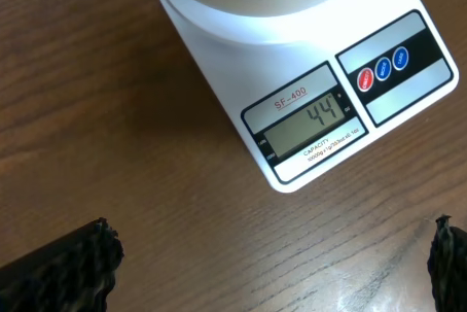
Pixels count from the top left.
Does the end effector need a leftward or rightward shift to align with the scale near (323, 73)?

Right

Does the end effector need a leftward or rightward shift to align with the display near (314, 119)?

Right

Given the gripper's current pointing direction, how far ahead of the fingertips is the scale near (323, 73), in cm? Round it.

14 centimeters

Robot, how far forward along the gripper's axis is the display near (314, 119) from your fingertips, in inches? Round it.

5 inches

